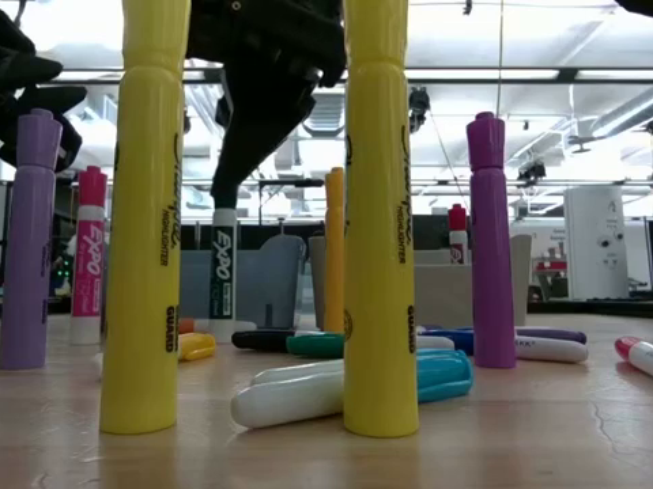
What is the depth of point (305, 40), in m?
0.24
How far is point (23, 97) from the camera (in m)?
0.38
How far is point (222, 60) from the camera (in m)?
0.34
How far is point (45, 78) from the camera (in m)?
0.33
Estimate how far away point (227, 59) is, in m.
0.34
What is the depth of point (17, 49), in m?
0.40
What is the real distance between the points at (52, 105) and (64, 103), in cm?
1.3
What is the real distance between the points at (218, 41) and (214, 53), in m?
0.02
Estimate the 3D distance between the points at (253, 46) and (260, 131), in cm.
5.7
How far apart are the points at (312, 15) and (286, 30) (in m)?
0.02
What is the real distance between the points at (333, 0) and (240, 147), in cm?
13.0
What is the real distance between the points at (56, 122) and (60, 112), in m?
0.09
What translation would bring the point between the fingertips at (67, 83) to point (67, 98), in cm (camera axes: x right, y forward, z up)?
-0.5, 1.0, -0.8
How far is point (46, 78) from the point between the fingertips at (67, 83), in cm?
1.5
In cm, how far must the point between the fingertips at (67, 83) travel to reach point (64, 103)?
1.7
